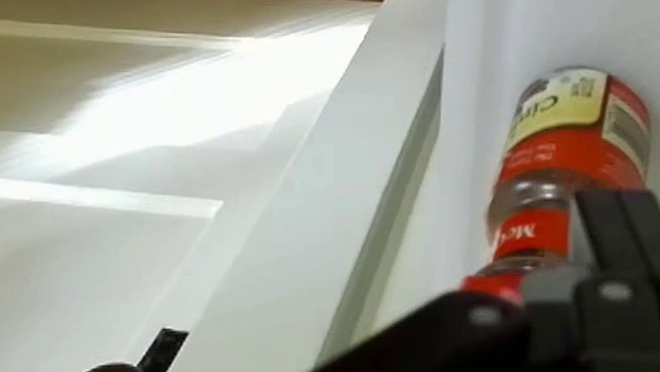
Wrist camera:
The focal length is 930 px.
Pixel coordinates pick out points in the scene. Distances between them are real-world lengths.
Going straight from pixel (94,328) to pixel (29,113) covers 42.3 cm.
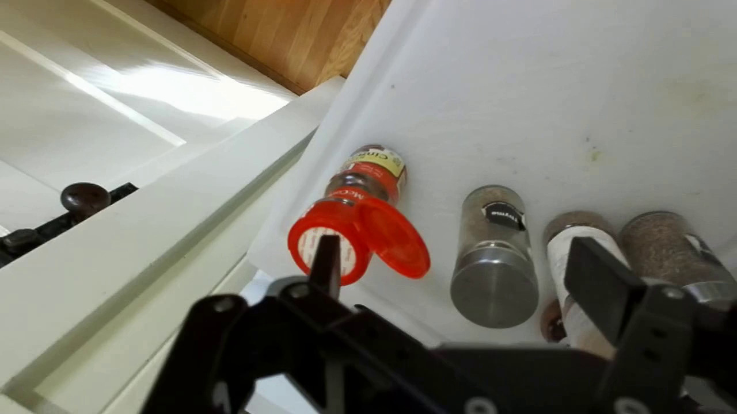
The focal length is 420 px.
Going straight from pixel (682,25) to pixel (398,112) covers 16.2 cm.
